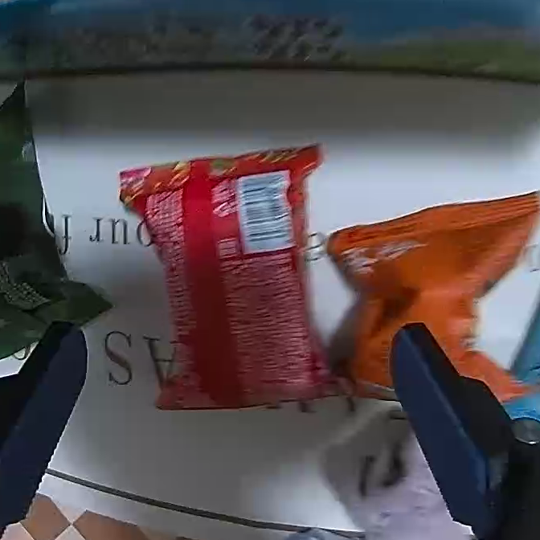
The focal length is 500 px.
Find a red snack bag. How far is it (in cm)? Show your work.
Position in the image: (236, 279)
Opposite edges: (218, 156), (243, 408)
Apparent size = sqrt((243 - 218)^2 + (408 - 156)^2) = 253 px
Real size: about 10.9 cm
Distance from the camera = focal length * real size / apparent size = 500 * 10.9 / 253 = 21.5 cm
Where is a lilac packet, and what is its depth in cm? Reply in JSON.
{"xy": [410, 512], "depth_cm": 19.5}
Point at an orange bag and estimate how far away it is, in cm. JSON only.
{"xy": [425, 279], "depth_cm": 17.3}
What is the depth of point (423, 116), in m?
0.186
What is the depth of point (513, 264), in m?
0.176
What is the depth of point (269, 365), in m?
0.198
